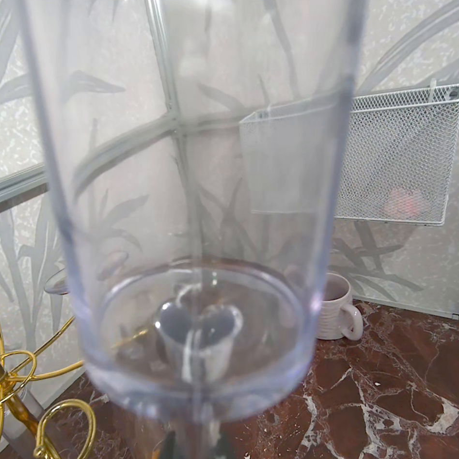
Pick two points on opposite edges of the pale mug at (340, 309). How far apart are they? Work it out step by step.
Actual span ≈ 11.2 cm
Edge pixels: (340, 338), (341, 276)
Apparent span = sqrt((341 - 340)^2 + (338 - 276)^2) = 62 px
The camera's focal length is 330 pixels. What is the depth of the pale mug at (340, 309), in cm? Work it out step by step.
Depth = focal length * actual span / apparent span = 330 * 11.2 / 62 = 59.6 cm
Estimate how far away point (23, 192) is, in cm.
60.3
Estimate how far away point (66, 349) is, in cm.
71.6
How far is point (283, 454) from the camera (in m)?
0.47
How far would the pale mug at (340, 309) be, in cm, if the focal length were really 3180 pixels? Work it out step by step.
Depth = focal length * actual span / apparent span = 3180 * 11.2 / 62 = 574.5 cm
